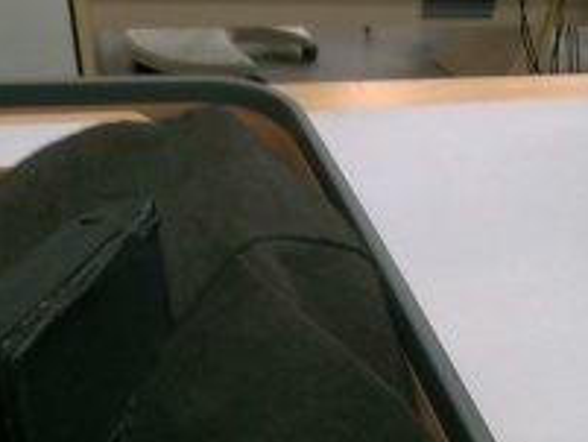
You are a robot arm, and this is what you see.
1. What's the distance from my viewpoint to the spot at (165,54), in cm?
186.6 centimeters
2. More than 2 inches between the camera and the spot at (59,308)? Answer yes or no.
yes
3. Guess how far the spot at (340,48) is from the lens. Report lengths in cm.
231.0 centimeters
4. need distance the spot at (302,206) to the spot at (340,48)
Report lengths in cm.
222.1 centimeters
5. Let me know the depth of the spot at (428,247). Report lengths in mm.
330 millimeters
